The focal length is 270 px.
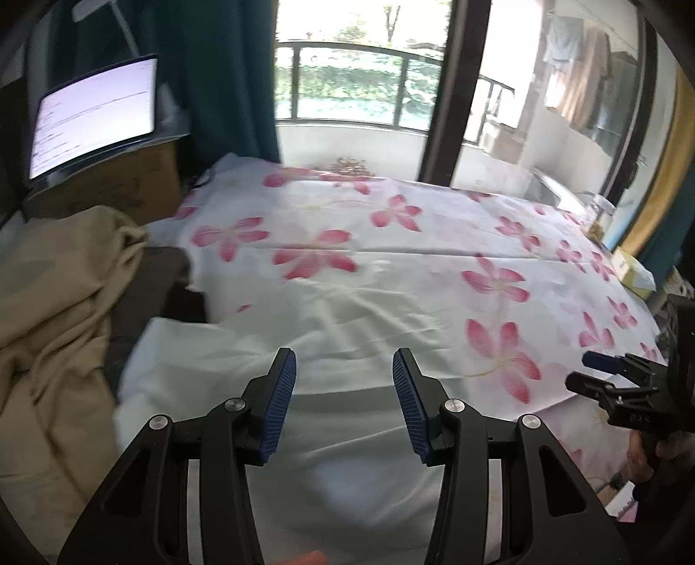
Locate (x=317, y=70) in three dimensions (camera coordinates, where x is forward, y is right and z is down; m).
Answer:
(1.345, -0.172, -1.419)

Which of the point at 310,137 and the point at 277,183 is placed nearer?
the point at 277,183

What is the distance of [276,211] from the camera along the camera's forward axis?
375 mm

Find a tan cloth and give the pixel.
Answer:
(57, 313)

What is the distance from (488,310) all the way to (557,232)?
367 mm

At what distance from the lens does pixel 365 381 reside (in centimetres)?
14.5

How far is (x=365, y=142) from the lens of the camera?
1.682m

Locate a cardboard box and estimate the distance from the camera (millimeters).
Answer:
(126, 183), 258 millimeters

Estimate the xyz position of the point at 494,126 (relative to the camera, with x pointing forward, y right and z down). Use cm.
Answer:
(156.8, 117.1, -122.9)

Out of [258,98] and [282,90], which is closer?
[258,98]

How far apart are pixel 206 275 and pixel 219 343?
0.443ft

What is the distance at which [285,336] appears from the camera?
0.168 metres

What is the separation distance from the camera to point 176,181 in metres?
0.313

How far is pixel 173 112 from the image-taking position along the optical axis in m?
0.321

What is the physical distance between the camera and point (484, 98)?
59.44 inches

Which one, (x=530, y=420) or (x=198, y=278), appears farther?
(x=198, y=278)

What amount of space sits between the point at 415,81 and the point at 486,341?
193.0 centimetres

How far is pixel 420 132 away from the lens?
169.8cm

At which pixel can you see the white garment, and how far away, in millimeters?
(340, 420), 135 millimeters

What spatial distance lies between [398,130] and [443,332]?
1.841 meters
